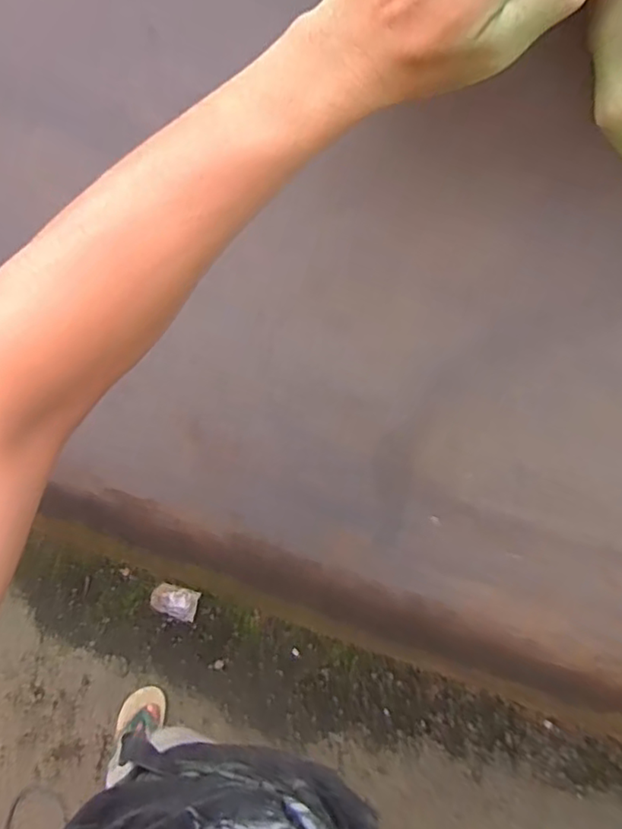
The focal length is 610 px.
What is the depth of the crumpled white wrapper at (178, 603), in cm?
156.0
